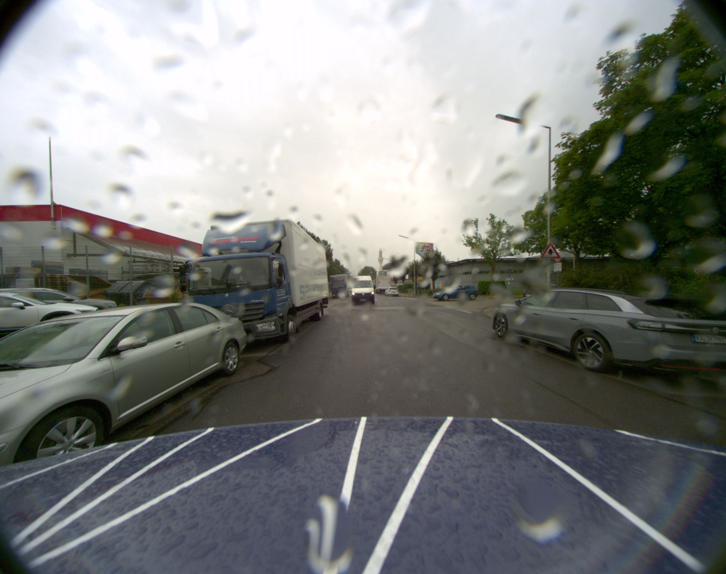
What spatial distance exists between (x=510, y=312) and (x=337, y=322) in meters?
7.28

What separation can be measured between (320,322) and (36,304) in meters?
9.97

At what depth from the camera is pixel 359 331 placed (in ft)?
31.3

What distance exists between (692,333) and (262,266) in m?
8.81

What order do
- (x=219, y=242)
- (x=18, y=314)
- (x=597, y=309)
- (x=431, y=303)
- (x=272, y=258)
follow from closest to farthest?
(x=597, y=309) → (x=219, y=242) → (x=272, y=258) → (x=18, y=314) → (x=431, y=303)

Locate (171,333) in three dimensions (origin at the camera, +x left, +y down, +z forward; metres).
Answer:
(2.80, 0.64, 3.70)

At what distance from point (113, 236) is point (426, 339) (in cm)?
3488

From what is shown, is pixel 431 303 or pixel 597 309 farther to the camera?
pixel 431 303

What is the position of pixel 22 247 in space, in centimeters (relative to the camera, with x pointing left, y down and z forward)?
(2971, -369, 2214)

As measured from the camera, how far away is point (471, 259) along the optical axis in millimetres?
35874

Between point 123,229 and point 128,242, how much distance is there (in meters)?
2.72

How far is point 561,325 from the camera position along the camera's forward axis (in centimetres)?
537

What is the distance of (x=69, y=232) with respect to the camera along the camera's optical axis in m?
22.7

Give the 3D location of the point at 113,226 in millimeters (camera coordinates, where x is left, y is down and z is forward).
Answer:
(26478, -6669, 26891)

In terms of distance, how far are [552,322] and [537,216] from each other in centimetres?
1780

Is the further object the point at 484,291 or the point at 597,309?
the point at 484,291

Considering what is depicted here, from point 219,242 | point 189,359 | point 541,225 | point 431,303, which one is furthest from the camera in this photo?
point 431,303

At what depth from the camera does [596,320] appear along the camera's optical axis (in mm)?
4783

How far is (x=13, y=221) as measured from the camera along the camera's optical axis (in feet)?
72.4

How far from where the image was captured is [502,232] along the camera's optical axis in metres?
28.9

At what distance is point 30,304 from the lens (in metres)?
9.50

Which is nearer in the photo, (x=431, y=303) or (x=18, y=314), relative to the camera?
(x=18, y=314)

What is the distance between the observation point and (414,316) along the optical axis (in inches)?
544
